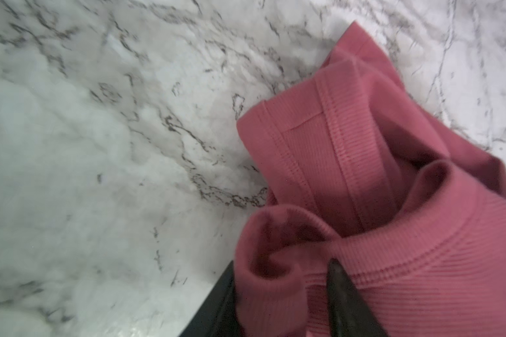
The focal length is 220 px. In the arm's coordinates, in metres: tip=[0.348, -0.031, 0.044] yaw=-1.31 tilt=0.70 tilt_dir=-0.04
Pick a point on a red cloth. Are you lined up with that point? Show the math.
Red cloth: pixel (455, 259)
Spot straight below the gripper: (264, 251)
Gap right in the picture ≈ 0.063 m
Gap up in the picture ≈ 0.008 m (measured in the arm's xy plane; from this camera angle, the point appears below the landing spot)
Picture right, in the arm's axes = (cos(yaw), sin(yaw)) = (cos(-1.31), sin(-1.31)) = (0.258, -0.966)
Picture up, in the arm's axes = (-sin(yaw), cos(yaw)) = (0.966, 0.258)
Move = gap right * picture right + gap up * picture up = 0.063 * (0.258, -0.966) + 0.008 * (0.966, 0.258) = (0.024, -0.059) m
New position = tip + move = (0.348, -0.031) + (0.024, -0.059) = (0.372, -0.090) m
Distance to move = sqrt(0.024^2 + (-0.059)^2) = 0.064 m
Lined up (within 0.02 m)? 0.064 >= 0.02, so no
